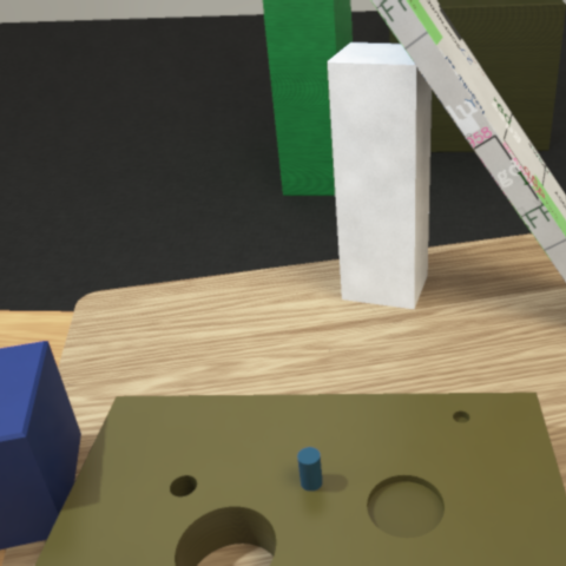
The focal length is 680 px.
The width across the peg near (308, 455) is 1 cm.
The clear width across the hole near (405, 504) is 3 cm.
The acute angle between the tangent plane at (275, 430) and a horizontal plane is 0 degrees.
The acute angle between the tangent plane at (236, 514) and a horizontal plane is 90 degrees.
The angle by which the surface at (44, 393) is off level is 90 degrees.
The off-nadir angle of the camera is 58 degrees.
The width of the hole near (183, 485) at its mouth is 1 cm.
